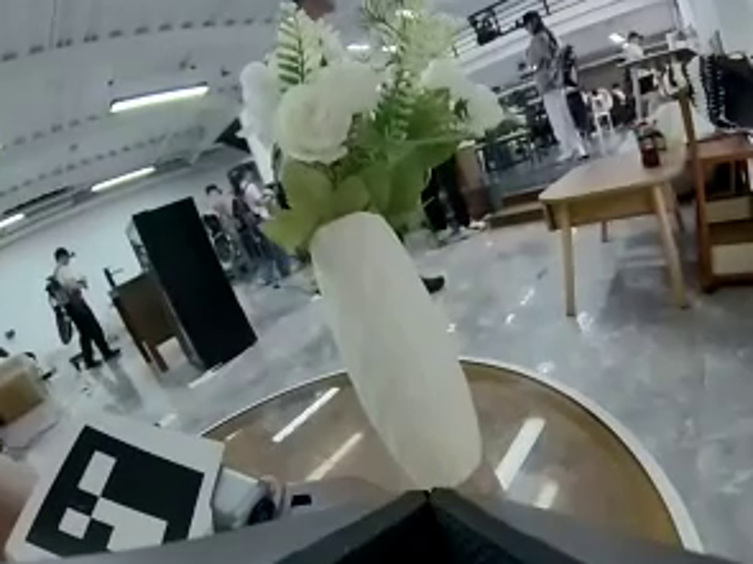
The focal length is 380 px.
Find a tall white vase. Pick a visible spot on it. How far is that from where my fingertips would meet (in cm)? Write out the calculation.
Where the fingertips would meet: at (407, 478), depth ≈ 10.7 cm
Tall white vase: at (394, 340), depth ≈ 23.2 cm
Ahead = object depth − fingertip depth = 23.2 − 10.7 = 12.5 cm
Right of the fingertips ≈ -1.6 cm
Down from the fingertips ≈ -2.7 cm
Distance = √(ahead² + right² + down²) = √(12.5² + (-1.6)² + (-2.7)²) = 12.9 cm
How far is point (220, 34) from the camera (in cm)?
339.5
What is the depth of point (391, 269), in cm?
23.0
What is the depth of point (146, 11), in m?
2.431
